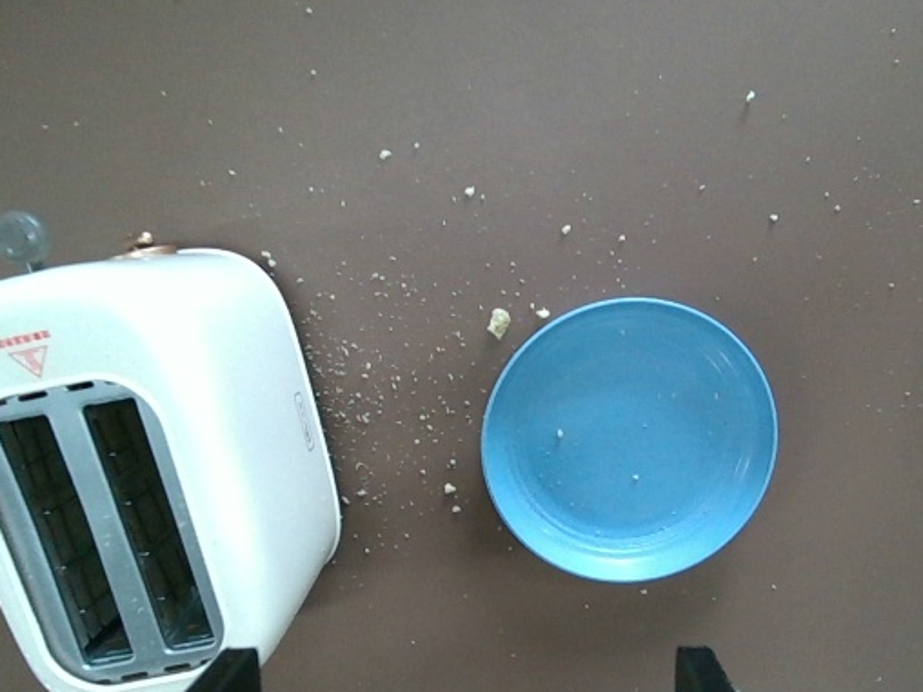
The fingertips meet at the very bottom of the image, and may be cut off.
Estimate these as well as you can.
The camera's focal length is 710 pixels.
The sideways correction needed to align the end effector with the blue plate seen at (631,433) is 9 cm right.
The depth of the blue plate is 48 cm.
